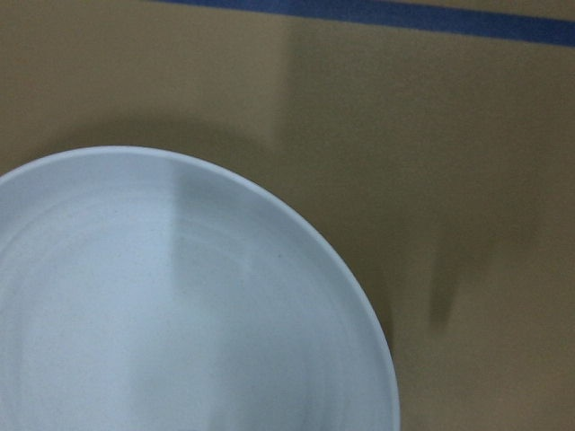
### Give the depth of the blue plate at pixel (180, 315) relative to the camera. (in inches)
7.7 inches

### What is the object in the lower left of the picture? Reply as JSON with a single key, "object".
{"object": "pale plate or shallow bowl"}

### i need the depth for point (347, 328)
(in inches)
6.8 inches

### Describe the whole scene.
A pale, bluish-white round plate or shallow bowl sits empty on a tan surface, partly cut off by the left and bottom edges of the picture. A dark blue stripe runs across the surface near the top. The lighting is dim, with soft shadows falling over the dish and the surface.

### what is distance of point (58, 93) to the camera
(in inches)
7.7 inches

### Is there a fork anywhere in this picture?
No, there isn't one.

